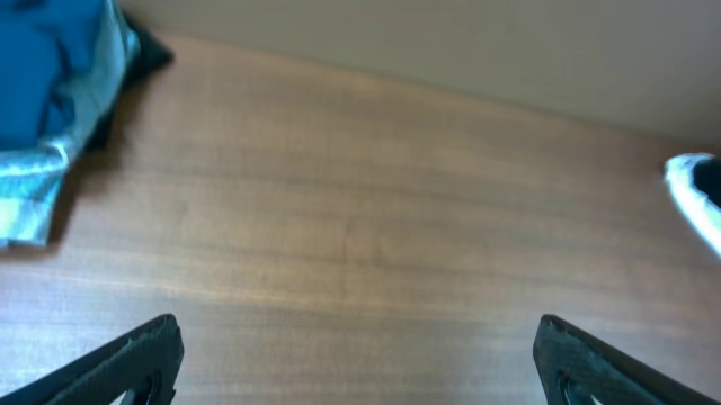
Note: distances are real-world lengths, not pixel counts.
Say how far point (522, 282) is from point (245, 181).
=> 329 mm
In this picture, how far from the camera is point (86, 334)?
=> 279 mm
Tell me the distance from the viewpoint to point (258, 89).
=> 493 mm
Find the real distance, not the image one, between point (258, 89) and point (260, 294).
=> 290 mm
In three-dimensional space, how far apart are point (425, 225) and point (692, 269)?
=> 393 mm
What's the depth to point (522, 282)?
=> 411 mm
